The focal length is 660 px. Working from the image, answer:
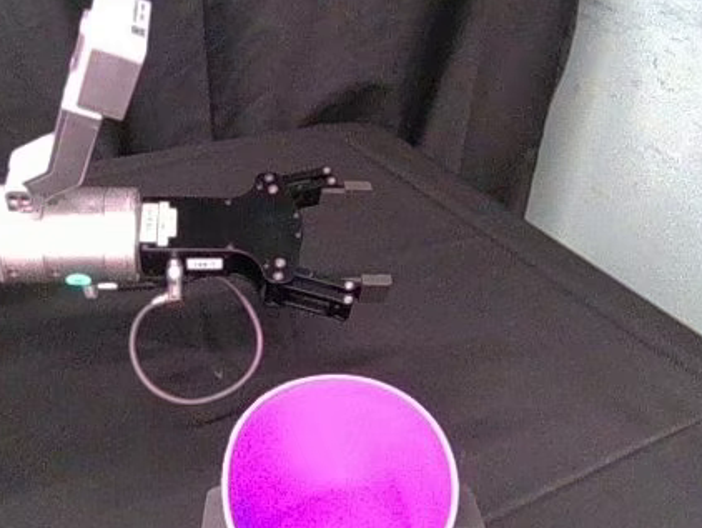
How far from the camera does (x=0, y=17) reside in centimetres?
68.2

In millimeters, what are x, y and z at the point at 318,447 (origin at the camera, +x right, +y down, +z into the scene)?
(-9, 52, 182)

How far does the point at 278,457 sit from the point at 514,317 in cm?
39.1

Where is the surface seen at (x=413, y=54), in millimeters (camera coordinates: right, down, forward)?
(76, -261, 842)

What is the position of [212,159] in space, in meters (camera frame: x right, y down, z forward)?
(-0.166, -0.124, 0.775)

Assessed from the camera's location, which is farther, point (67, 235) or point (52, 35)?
point (52, 35)

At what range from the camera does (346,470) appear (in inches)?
7.30

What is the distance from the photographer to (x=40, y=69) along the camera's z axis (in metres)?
0.720

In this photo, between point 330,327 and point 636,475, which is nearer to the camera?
point 636,475

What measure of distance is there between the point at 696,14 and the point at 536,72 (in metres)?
0.172

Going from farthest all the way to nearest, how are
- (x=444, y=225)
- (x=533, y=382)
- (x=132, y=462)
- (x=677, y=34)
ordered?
1. (x=677, y=34)
2. (x=444, y=225)
3. (x=533, y=382)
4. (x=132, y=462)

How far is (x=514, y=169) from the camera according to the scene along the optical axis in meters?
0.866

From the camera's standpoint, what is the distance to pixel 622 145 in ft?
2.912

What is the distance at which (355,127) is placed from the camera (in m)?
0.878

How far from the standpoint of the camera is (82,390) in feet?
1.437

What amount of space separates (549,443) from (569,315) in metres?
0.148

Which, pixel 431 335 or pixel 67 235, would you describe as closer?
pixel 67 235

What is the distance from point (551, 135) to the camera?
0.992 meters

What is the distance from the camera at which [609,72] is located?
88.1 centimetres

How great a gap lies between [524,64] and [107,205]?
0.620 metres

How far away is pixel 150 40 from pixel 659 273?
69.6 cm

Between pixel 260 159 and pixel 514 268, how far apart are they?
0.337m

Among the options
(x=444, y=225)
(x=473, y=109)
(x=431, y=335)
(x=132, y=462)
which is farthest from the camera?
(x=473, y=109)
